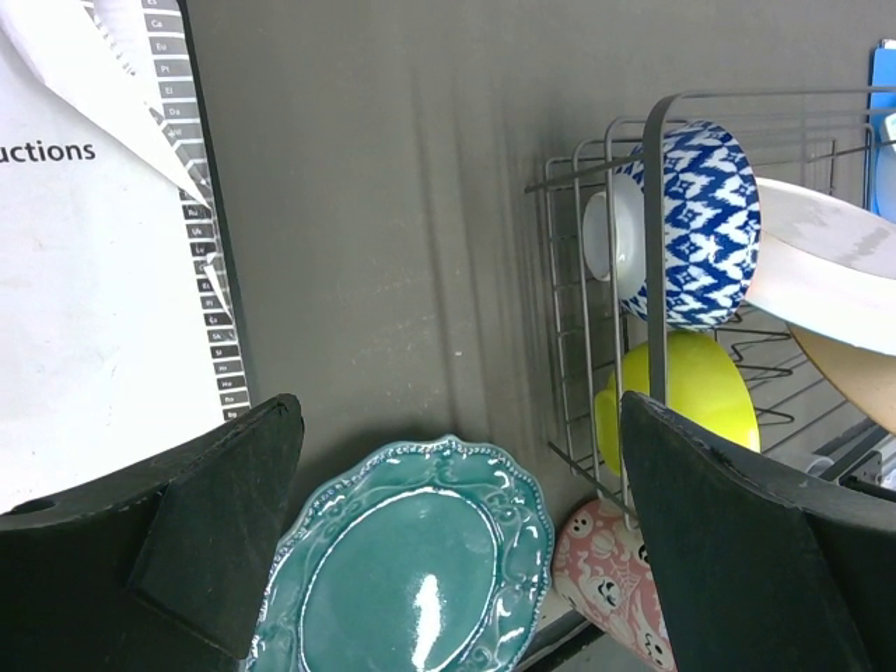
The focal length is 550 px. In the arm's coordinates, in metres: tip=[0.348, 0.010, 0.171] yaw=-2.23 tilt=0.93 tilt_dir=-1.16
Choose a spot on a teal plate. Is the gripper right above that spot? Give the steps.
Teal plate: pixel (412, 566)
Going straight down, the gripper lands at: (299, 352)
Gap right in the image ≈ 0.064 m
Gap up in the image ≈ -0.134 m
Image right, in the arm's axes = (cos(yaw), sin(yaw)) = (cos(-2.23), sin(-2.23)) = (-0.612, -0.790)
Image up, in the arm's axes = (-sin(yaw), cos(yaw)) = (0.790, -0.612)
Move = gap right * image right + gap up * image up = 0.064 * (-0.612, -0.790) + (-0.134) * (0.790, -0.612) = (-0.145, 0.031) m
Goal = tip + move = (0.348, 0.010) + (-0.145, 0.031) = (0.203, 0.041) m
Length of the move = sqrt((-0.145)^2 + 0.031^2) = 0.148 m
Lined up (within 0.02 m)? 0.148 >= 0.02, so no
